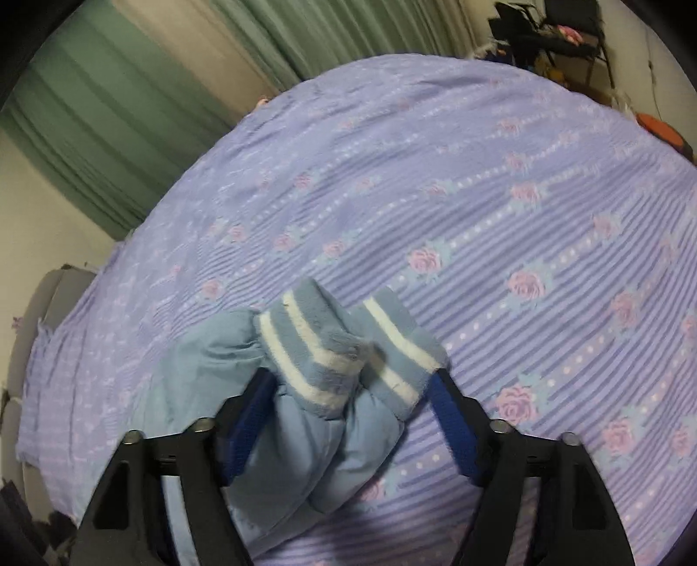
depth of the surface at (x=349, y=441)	11 cm
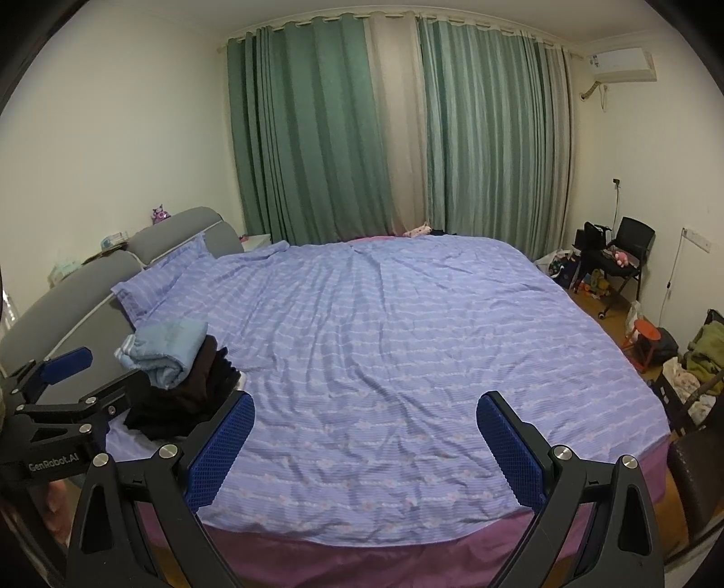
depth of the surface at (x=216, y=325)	91 cm
